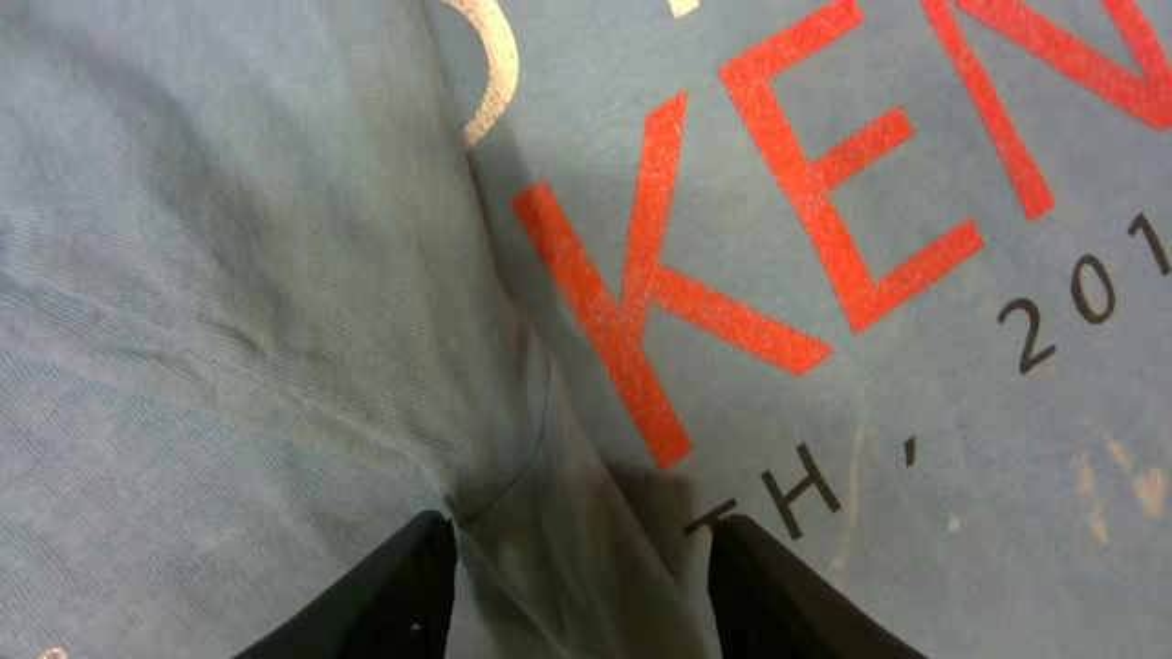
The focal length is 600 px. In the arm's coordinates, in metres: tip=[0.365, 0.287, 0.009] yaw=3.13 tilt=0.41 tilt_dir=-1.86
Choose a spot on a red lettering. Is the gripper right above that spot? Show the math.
Red lettering: pixel (808, 180)
Spot straight below the gripper: (572, 520)
Gap right in the picture ~ 0.045 m
Gap up in the picture ~ 0.063 m
Picture right, in the arm's axes = (cos(yaw), sin(yaw)) = (cos(3.13), sin(3.13)) = (-1.000, 0.012)
Picture up, in the arm's axes = (-sin(yaw), cos(yaw)) = (-0.012, -1.000)
Move = gap right * picture right + gap up * picture up = 0.045 * (-1.000, 0.012) + 0.063 * (-0.012, -1.000) = (-0.046, -0.062) m
Goal = tip + move = (0.365, 0.287) + (-0.046, -0.062) = (0.319, 0.225) m
Distance to move = sqrt((-0.046)**2 + (-0.062)**2) = 0.077 m
Lined up (within 0.02 m)? 0.077 >= 0.02, so no
